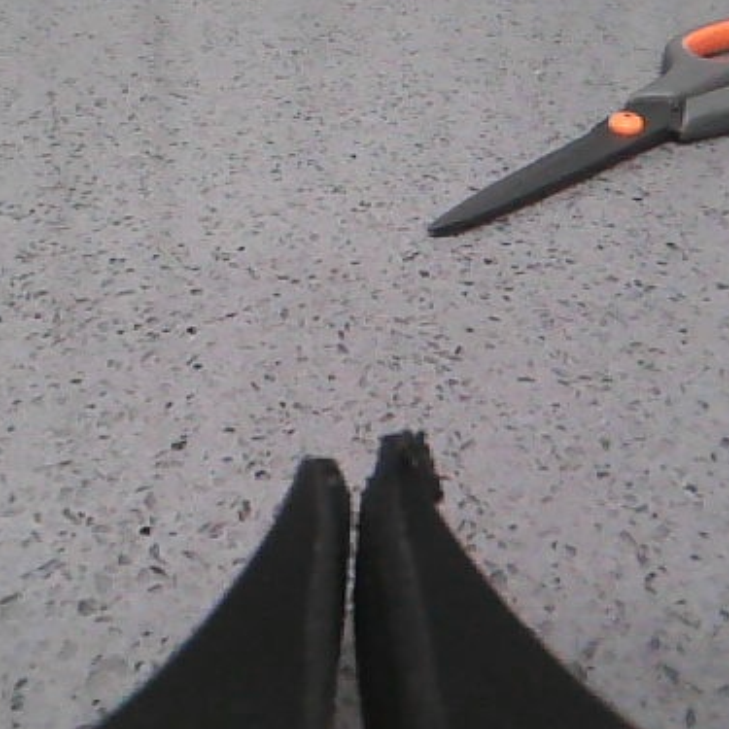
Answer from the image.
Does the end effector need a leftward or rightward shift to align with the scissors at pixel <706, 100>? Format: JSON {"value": "right"}
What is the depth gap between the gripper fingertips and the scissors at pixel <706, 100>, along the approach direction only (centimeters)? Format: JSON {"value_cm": 19.7}
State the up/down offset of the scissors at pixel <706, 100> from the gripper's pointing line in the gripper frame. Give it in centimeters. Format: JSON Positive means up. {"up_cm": 1.2}
